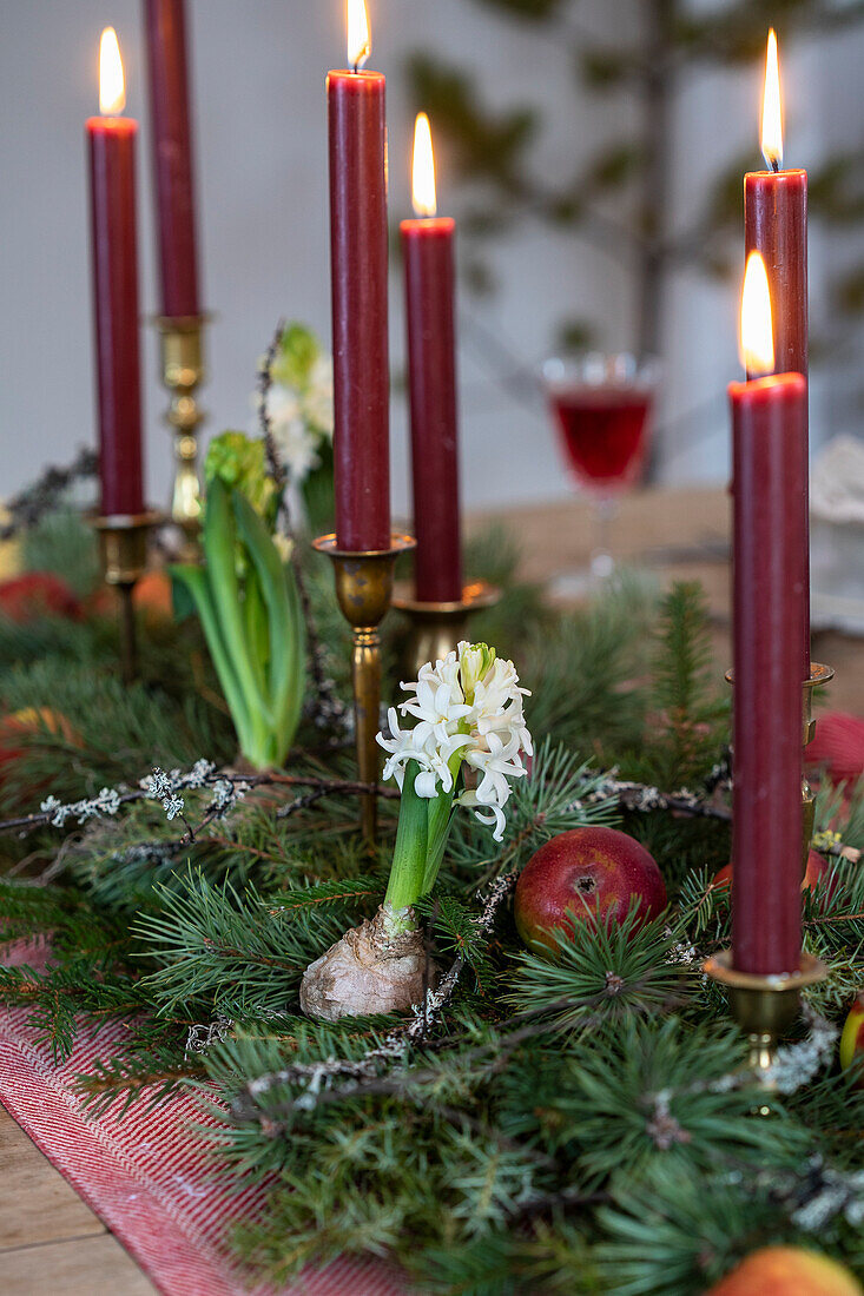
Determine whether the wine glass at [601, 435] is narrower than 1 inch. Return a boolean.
false
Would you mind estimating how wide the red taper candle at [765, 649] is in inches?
Something like 0.8 inches.
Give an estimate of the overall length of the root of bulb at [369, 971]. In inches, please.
around 1.9 inches
